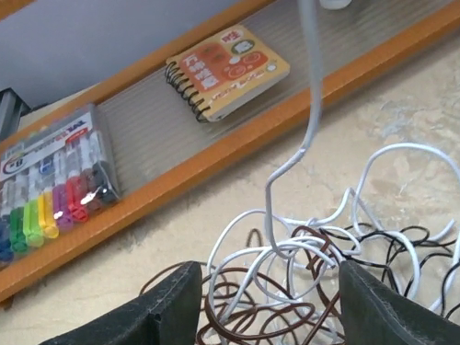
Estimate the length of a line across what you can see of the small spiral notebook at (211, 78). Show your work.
Physical size ≈ 8.5 cm
Edges: (182, 97), (265, 45)
Size in pixels = sqrt((265 - 182)^2 + (97 - 45)^2) = 98 px
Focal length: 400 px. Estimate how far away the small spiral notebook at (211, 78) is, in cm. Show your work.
Depth = focal length * physical size / size in pixels = 400 * 8.5 / 98 = 34.7 cm
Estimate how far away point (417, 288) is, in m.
0.223
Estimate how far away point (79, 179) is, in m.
0.304
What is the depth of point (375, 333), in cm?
9.6
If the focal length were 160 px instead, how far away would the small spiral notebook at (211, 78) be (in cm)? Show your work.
Depth = focal length * physical size / size in pixels = 160 * 8.5 / 98 = 13.9 cm
